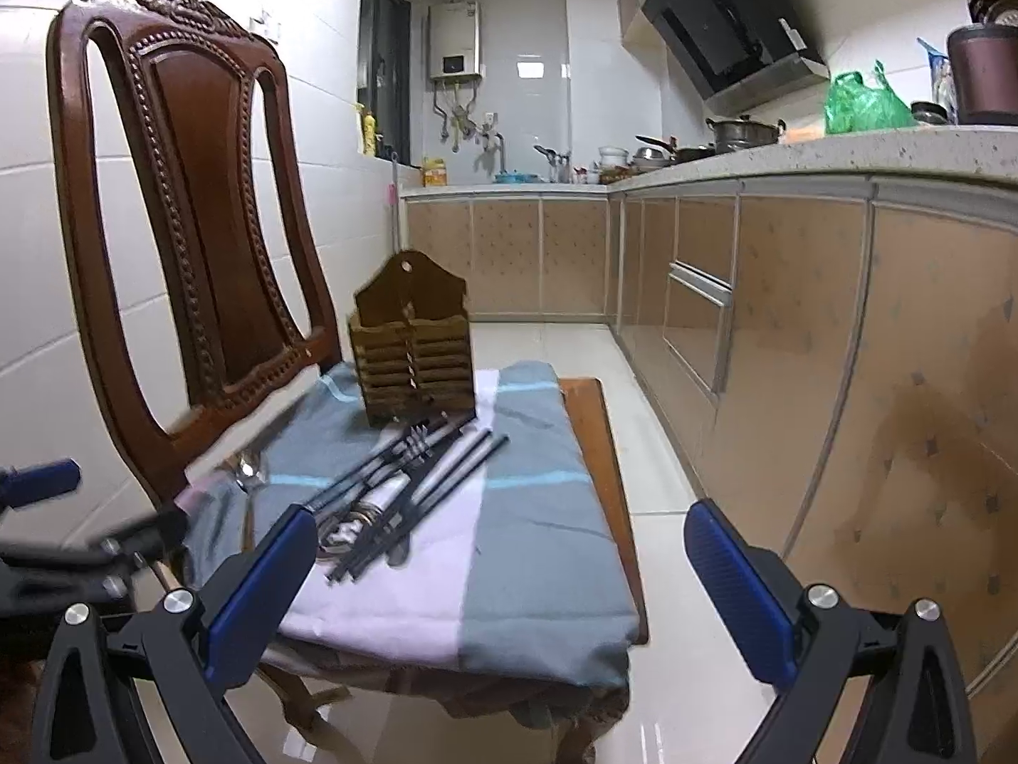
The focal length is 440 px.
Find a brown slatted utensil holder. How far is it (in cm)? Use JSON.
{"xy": [412, 361], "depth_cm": 50.0}
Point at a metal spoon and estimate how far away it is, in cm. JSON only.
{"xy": [249, 471], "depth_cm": 40.9}
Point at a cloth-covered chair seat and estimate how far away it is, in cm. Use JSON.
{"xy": [546, 558], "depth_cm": 29.7}
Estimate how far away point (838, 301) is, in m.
0.45
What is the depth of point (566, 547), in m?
0.30
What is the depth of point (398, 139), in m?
2.42
